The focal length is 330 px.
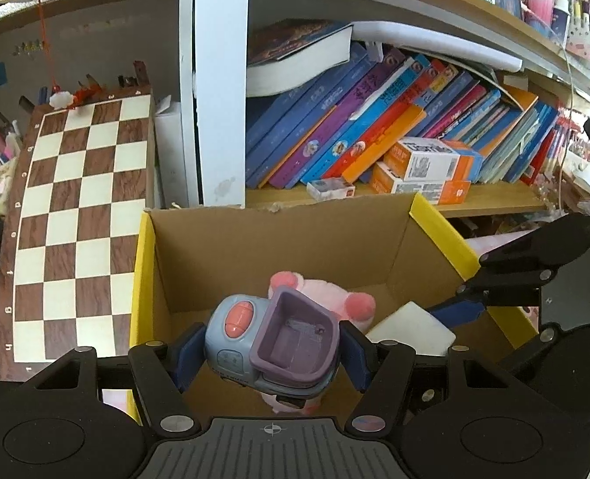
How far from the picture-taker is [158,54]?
0.422m

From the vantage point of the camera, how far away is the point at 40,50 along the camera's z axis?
1.113 feet

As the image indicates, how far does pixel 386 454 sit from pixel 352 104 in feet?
1.236

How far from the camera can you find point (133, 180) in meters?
0.247

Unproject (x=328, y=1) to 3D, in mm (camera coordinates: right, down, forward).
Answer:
(61, -385, 425)

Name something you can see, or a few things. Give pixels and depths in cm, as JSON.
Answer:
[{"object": "chessboard", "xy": [76, 218], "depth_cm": 22.4}, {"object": "pink plush toy", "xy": [334, 292], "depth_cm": 23.5}, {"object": "white foam block", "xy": [409, 328], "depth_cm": 18.3}, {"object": "cardboard box", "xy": [286, 244], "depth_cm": 27.1}]

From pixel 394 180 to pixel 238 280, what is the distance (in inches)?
8.91

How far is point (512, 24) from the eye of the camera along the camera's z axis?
0.265m

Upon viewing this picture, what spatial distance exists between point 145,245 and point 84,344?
0.090 metres

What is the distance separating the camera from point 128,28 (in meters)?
0.380

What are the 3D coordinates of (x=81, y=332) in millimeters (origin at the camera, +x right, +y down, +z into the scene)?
(-155, 67, 194)

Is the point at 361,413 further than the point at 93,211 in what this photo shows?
No

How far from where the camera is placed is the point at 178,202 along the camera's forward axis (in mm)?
365

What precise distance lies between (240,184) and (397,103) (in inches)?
9.36

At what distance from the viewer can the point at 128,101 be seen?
27.7cm

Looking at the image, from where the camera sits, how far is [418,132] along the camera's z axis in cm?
41.5

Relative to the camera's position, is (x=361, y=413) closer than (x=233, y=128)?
Yes

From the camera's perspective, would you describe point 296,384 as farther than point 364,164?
No
